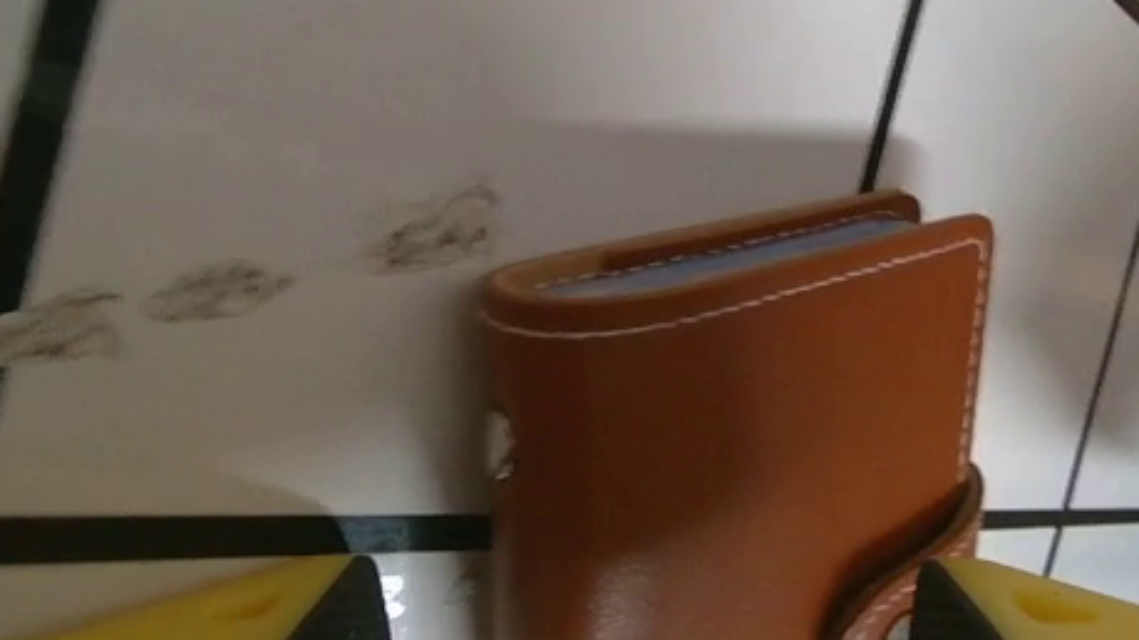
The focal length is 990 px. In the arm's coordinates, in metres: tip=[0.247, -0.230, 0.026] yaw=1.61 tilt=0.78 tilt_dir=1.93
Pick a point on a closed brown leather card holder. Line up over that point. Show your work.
Closed brown leather card holder: pixel (713, 487)
Where the gripper would land: (632, 591)
Error right in the image ~ 0.010 m
Error up in the image ~ 0.009 m
Image right, in the arm's axes = (cos(yaw), sin(yaw)) = (cos(1.61), sin(1.61)) = (-0.039, 0.999)
Image up, in the arm's axes = (-sin(yaw), cos(yaw)) = (-0.999, -0.039)
Move = error right * image right + error up * image up = 0.010 * (-0.039, 0.999) + 0.009 * (-0.999, -0.039) = (-0.009, 0.010) m
New position = tip + move = (0.247, -0.230) + (-0.009, 0.010) = (0.238, -0.220) m
Distance to move = sqrt((-0.009)**2 + 0.010**2) = 0.013 m
Lined up to begin with (within 0.02 m)? 0.013 < 0.02, so yes
